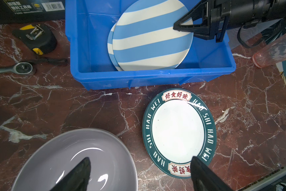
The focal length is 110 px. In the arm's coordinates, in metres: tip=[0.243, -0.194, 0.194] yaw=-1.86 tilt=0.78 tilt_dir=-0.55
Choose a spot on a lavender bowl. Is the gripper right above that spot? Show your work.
Lavender bowl: pixel (77, 154)
Where the gripper would land: (120, 143)
Offset right in the picture ≈ -0.088 m
Offset up in the picture ≈ -0.018 m
Picture right, in the arm's axes = (cos(yaw), sin(yaw)) = (cos(-1.86), sin(-1.86)) = (-0.285, -0.958)
Picture up, in the arm's axes = (-sin(yaw), cos(yaw)) = (0.958, -0.285)
Move = offset right · picture right + offset up · picture up = -0.088 · (-0.285, -0.958) + (-0.018) · (0.958, -0.285) = (0.008, 0.089) m
Target = tip + move = (0.243, -0.194) + (0.008, 0.089) = (0.251, -0.105) m
Length of the move = √(0.008² + 0.089²) = 0.089 m
Lined up (within 0.02 m)? 0.089 ≥ 0.02, so no
